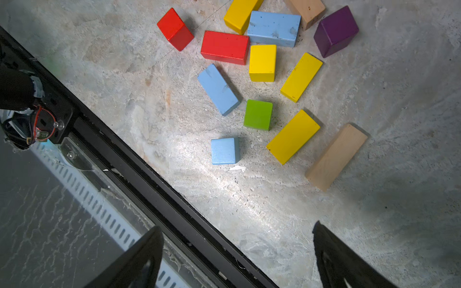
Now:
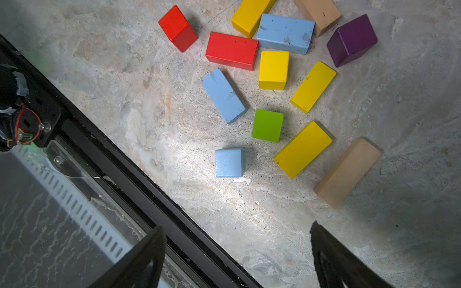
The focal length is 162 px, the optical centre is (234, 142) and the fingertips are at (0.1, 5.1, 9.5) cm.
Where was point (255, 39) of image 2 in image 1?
[246, 35]
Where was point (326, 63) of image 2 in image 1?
[313, 55]
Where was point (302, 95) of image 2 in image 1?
[291, 85]
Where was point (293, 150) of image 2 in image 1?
[284, 138]
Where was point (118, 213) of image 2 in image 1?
[125, 202]
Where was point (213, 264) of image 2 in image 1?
[212, 248]
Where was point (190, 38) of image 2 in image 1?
[187, 38]
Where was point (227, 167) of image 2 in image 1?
[221, 155]
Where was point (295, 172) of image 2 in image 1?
[286, 159]
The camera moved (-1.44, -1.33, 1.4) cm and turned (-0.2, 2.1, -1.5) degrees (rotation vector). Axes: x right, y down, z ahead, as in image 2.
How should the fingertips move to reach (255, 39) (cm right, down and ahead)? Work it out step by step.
In image 1: (246, 35)
Lens distortion: small, but non-square pixels can throw off triangulation
Estimated depth ≈ 20.7 cm
Right of the camera ≈ 2.7 cm
Down from the camera ≈ -12.3 cm
From the fingertips = (right, down, depth) − fingertips = (2.7, -12.3, 20.7) − (0.1, 5.1, 9.5) = (2.6, -17.4, 11.2) cm
Between the fingers? no
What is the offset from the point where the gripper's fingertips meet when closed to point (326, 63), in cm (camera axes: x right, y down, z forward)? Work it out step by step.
In image 1: (313, 55)
Lens distortion: small
Corrected for the turn = (313, 55) rotated by (0.2, -2.1, 1.5) degrees = (308, 58)
Shift in x = 308 − 326 = -18 px
Pixels from centre = 308 − 234 = 74 px
Depth = (focal length × move right − pixels from centre × move ahead) ÷ shift = (162 × (-1.44) − 74 × 1.4) ÷ (-18) = (-233.28 − 103.6) ÷ (-18) = -336.88 ÷ (-18) = 18.7 cm
Right of the camera ≈ 10.6 cm
Down from the camera ≈ -8.4 cm
From the fingertips = (right, down, depth) − fingertips = (10.6, -8.4, 18.7) − (0.1, 5.1, 9.5) = (10.5, -13.5, 9.2) cm
Between the fingers? no
